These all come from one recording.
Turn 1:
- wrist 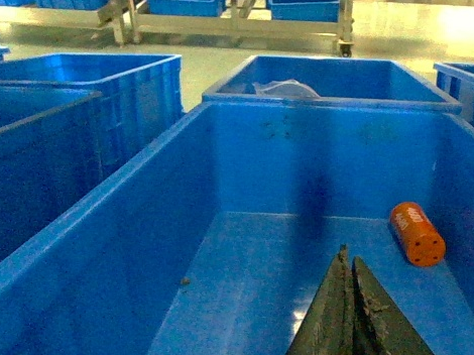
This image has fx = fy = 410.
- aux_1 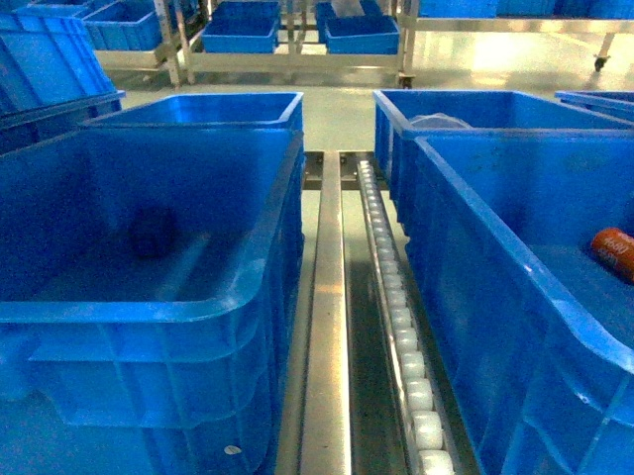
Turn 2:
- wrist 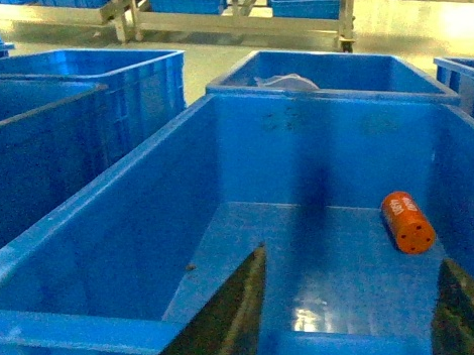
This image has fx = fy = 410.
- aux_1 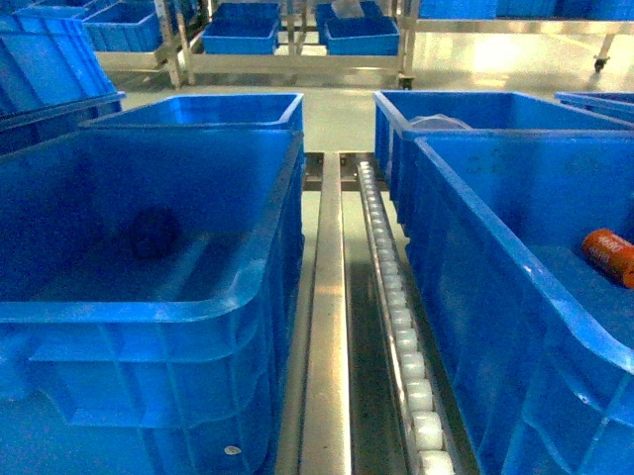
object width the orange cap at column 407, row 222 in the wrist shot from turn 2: 4 centimetres.
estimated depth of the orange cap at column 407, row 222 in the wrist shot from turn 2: 46 centimetres.
